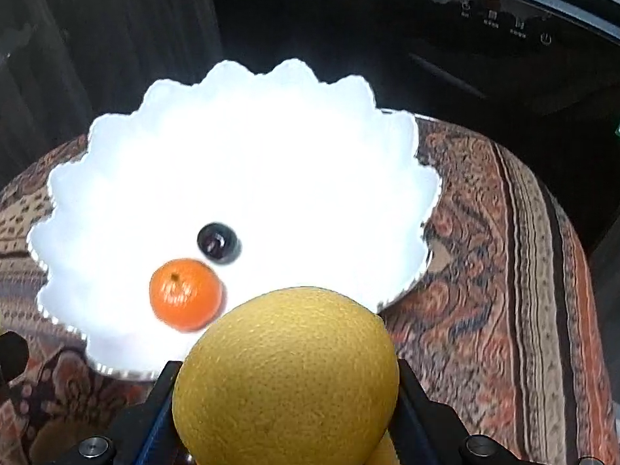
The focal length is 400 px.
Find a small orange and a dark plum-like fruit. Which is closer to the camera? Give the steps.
Small orange: pixel (186, 293), depth ≈ 24.0 cm
Dark plum-like fruit: pixel (218, 241), depth ≈ 27.2 cm
Compare the depths: 24.0 < 27.2
Closer to the camera: small orange
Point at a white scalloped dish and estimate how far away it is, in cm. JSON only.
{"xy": [254, 151], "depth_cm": 33.6}
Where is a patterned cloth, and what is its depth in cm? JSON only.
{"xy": [496, 282], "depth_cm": 26.0}
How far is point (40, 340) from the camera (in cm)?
27.0
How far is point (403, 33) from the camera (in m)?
0.372
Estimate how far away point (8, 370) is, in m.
0.130
